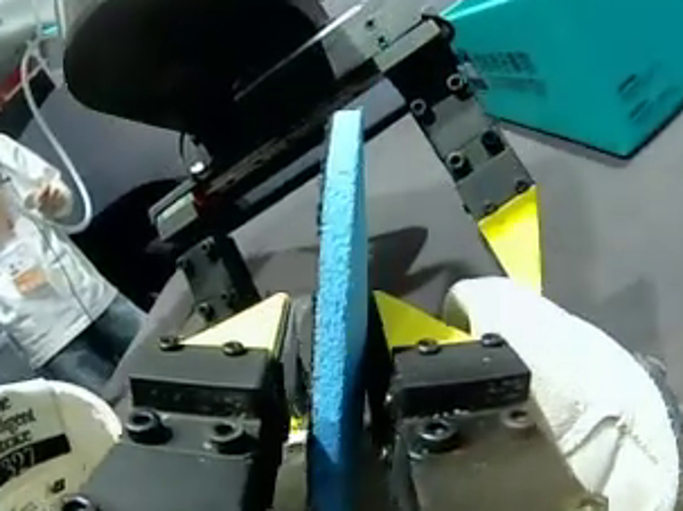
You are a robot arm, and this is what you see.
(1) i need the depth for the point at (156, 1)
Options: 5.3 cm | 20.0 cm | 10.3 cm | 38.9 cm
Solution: 10.3 cm
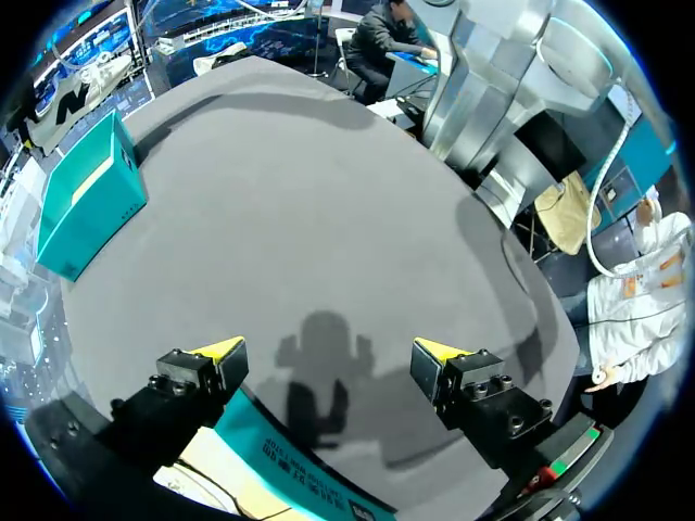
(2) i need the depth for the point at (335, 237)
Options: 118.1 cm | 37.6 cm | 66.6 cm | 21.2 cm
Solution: 37.6 cm
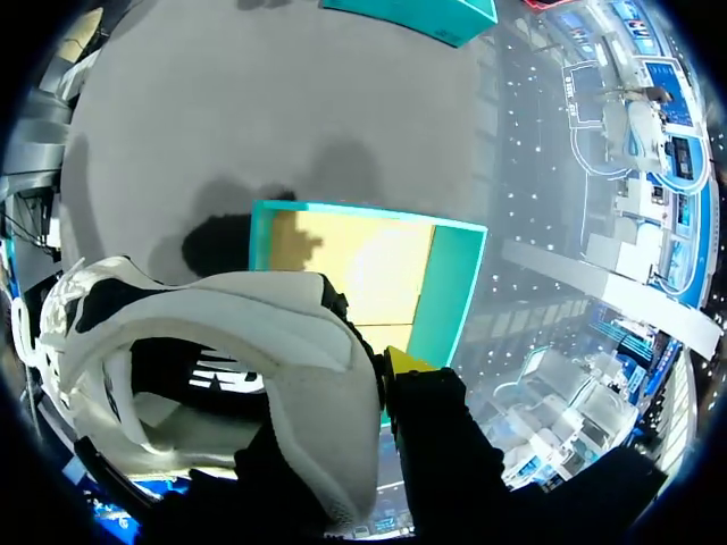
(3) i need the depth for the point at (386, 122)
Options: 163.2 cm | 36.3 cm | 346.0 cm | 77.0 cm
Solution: 36.3 cm
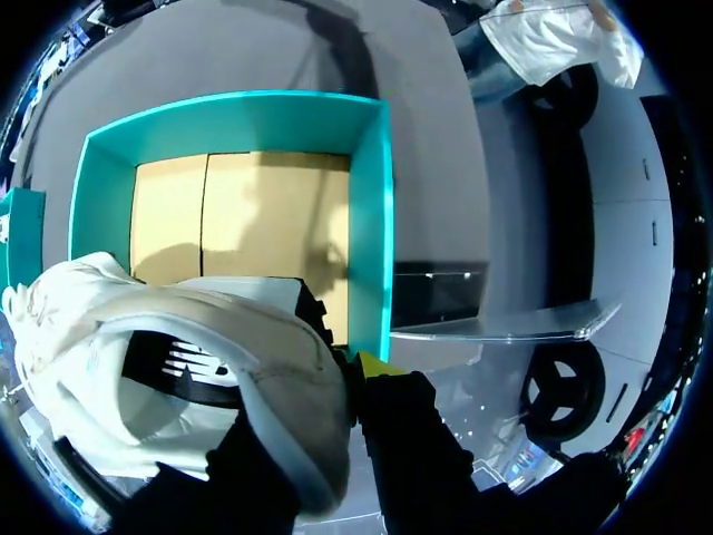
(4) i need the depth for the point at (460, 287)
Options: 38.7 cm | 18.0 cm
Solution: 38.7 cm
